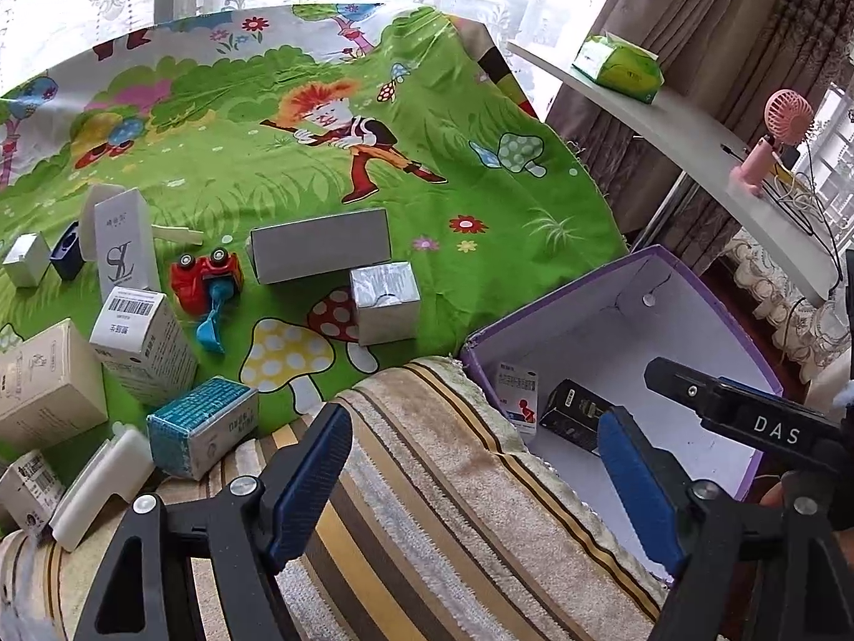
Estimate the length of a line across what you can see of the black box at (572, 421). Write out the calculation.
Physical span ≈ 5.2 cm
Edges: (563, 439), (589, 391)
Span in the image = √((589 - 563)² + (439 - 391)²) = 55 px
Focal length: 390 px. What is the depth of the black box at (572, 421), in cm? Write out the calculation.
Distance from the camera = focal length × physical span / span in the image = 390 × 5.2 / 55 = 36.9 cm
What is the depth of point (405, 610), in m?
0.09
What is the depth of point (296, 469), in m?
0.08
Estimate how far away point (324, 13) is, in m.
0.48
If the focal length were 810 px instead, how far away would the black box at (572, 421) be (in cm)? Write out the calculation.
Distance from the camera = focal length × physical span / span in the image = 810 × 5.2 / 55 = 76.6 cm
